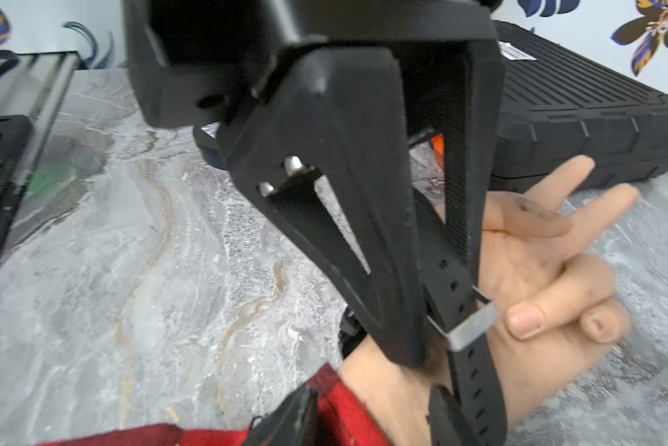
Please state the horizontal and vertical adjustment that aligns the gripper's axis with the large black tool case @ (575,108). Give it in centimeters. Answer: 19.0 right, 4.9 up
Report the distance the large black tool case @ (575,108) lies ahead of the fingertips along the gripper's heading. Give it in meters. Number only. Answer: 0.259
